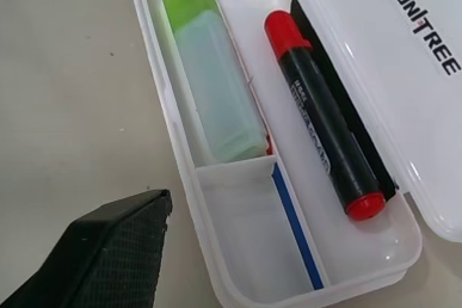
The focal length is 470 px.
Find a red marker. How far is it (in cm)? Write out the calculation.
Position in the image: (350, 172)
Endpoints: (306, 123), (338, 107)
Span in pixels = sqrt((338 - 306)^2 + (123 - 107)^2) = 36 px
True span ≈ 1.6 cm
Distance from the camera = focal length * true span / span in pixels = 470 * 1.6 / 36 = 20.9 cm
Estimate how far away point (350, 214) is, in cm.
19.6
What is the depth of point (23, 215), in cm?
17.5
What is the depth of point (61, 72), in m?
0.22
